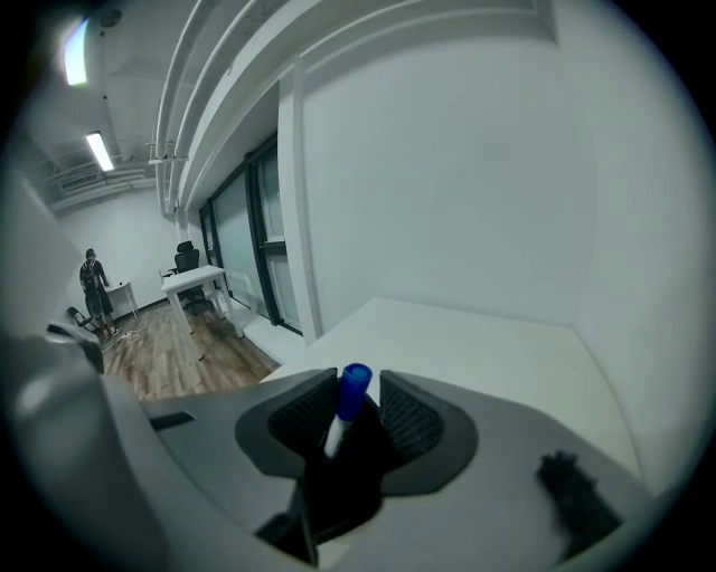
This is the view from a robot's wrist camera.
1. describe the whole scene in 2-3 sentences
A gripper with black textured fingers holds a white marker with a blue cap above a white table against a white wall. To the left, the room has a wood-look floor, white desks, a black office chair and a person in dark clothes standing at the back. Dark-framed windows or glass doors run along one side, with white pipes and lights on the ceiling.
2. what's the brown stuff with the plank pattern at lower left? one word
Floor
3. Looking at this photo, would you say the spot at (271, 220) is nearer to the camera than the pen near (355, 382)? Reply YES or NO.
NO
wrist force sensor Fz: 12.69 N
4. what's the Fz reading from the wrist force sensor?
12.69 N
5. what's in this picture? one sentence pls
A fisheye view from a gripper holding a blue-capped marker over a white table, with an office-like room in the background.
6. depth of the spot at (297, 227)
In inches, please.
24.5
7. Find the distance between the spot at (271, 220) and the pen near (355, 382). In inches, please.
58.0
